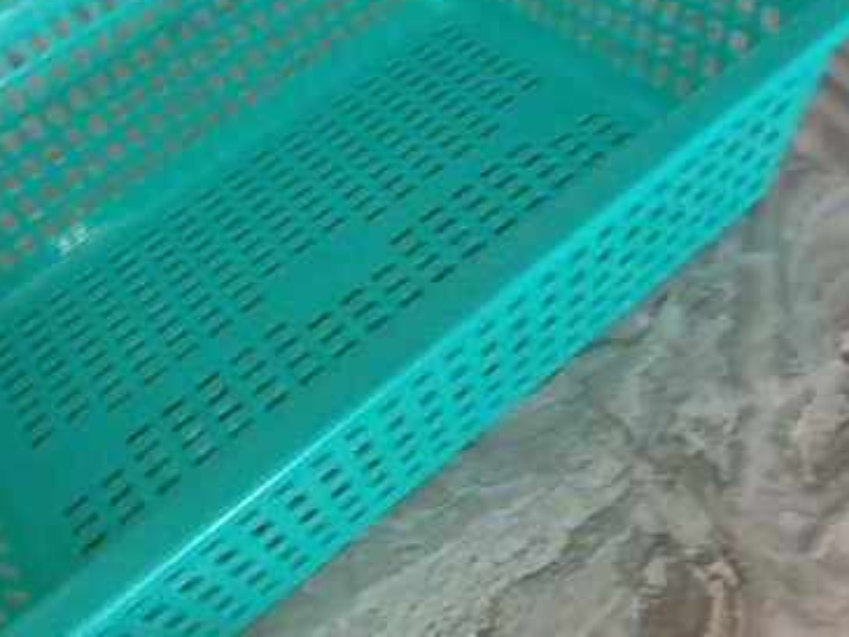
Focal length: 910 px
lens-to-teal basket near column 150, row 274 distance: 14.9 inches
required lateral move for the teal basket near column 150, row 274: Left
